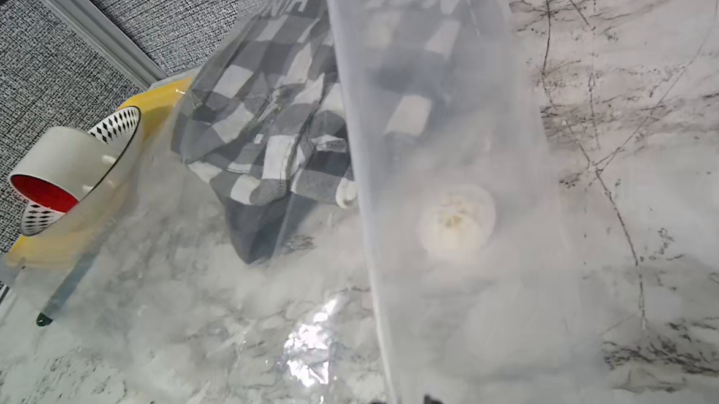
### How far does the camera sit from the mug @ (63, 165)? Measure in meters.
Roughly 0.504m.

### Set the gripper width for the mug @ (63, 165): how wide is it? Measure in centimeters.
Roughly 11.1cm.

